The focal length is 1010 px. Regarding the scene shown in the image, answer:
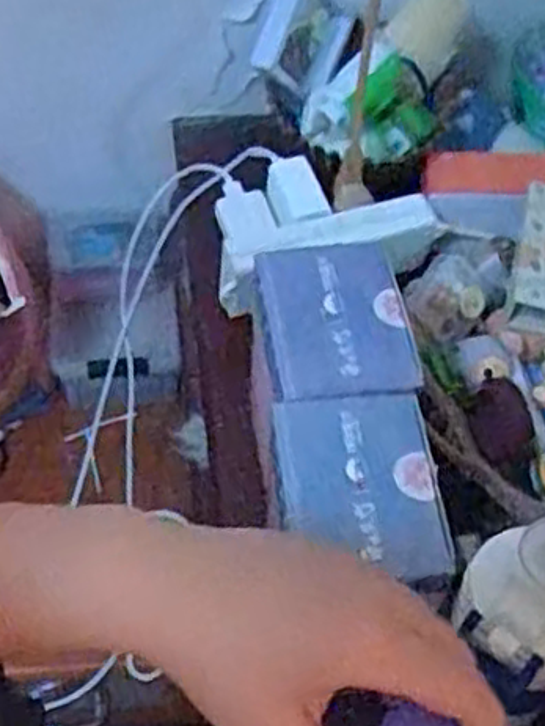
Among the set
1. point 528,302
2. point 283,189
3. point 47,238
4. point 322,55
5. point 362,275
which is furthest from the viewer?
point 47,238

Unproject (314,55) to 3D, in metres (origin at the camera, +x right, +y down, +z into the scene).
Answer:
(0.038, -0.266, 0.894)

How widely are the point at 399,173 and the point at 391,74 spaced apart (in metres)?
0.077

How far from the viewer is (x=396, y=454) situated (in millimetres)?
542

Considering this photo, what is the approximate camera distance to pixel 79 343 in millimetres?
1010

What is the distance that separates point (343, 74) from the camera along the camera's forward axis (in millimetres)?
795

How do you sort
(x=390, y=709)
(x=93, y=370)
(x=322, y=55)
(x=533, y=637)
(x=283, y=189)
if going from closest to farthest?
(x=390, y=709) → (x=533, y=637) → (x=283, y=189) → (x=322, y=55) → (x=93, y=370)

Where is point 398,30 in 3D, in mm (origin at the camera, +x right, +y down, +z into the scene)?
(104, -272, 843)

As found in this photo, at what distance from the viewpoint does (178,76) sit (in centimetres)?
94.8

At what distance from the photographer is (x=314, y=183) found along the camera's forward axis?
0.797 metres

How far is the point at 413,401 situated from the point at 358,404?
34 mm

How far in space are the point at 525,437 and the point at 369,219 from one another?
213 mm

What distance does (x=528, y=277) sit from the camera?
724 millimetres

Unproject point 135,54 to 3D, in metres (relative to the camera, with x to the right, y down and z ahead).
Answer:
(-0.123, -0.278, 0.936)

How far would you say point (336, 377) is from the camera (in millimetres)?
566

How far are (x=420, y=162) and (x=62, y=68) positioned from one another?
35.7cm

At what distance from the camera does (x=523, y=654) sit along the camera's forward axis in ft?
1.490

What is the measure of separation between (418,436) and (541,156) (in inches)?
15.41

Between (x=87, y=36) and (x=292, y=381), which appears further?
(x=87, y=36)

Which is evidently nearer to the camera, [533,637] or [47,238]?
[533,637]

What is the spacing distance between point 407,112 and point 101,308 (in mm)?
359

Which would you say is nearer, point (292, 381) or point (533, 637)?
point (533, 637)

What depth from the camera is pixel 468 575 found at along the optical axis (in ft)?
1.617
